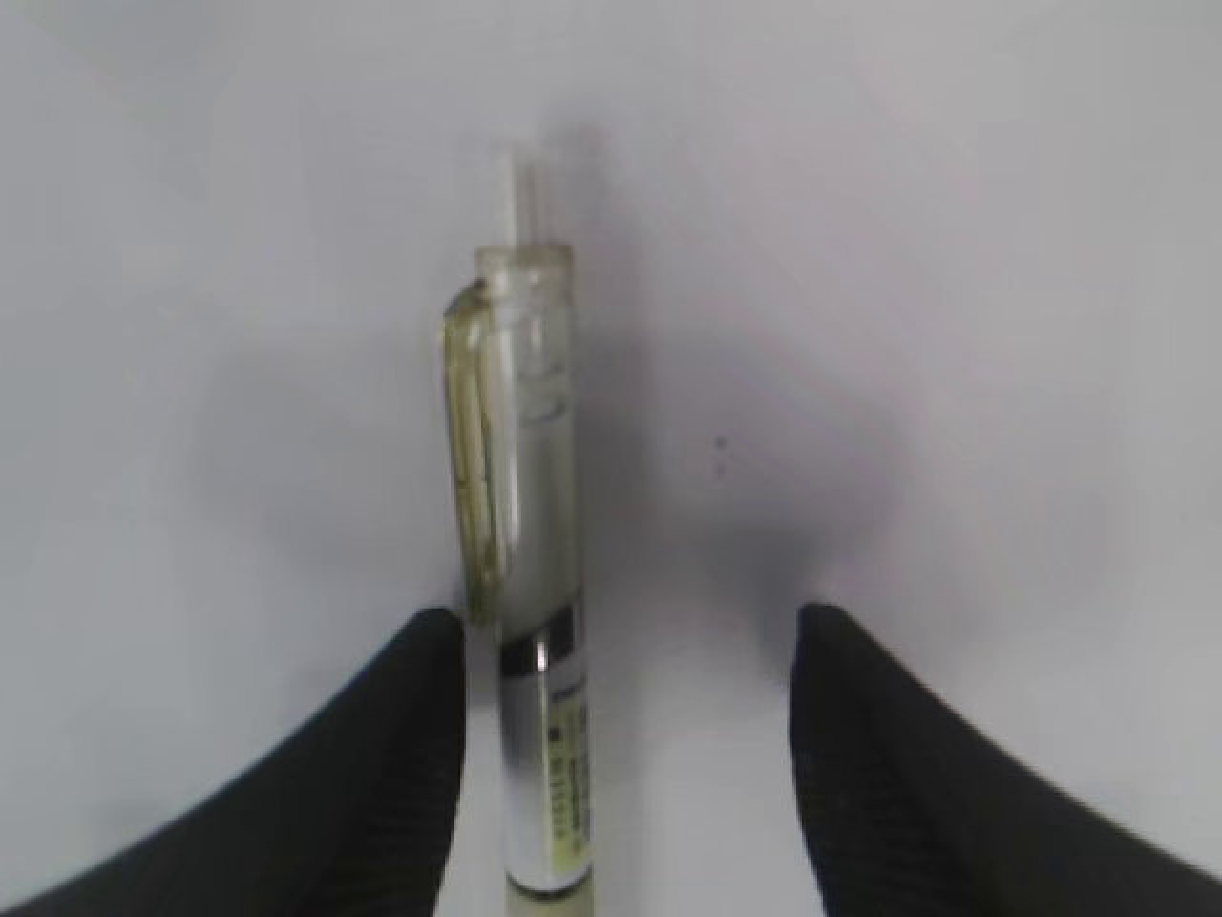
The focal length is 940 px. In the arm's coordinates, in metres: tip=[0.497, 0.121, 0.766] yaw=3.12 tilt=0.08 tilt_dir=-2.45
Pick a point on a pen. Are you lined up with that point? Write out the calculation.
Pen: pixel (520, 575)
Where the gripper would land: (627, 654)
Gap right in the image ≈ -0.014 m
Gap up in the image ≈ 0.017 m
Image right, in the arm's axes = (cos(yaw), sin(yaw)) = (cos(3.12), sin(3.12)) = (-1.000, 0.022)
Image up, in the arm's axes = (-sin(yaw), cos(yaw)) = (-0.022, -1.000)
Move = gap right · image right + gap up · image up = -0.014 · (-1.000, 0.022) + 0.017 · (-0.022, -1.000) = (0.014, -0.017) m
New position = tip + move = (0.497, 0.121) + (0.014, -0.017) = (0.511, 0.104) m
Distance to move = √(0.014² + (-0.017)²) = 0.022 m
Lined up (within 0.02 m)? 0.022 ≥ 0.02, so no
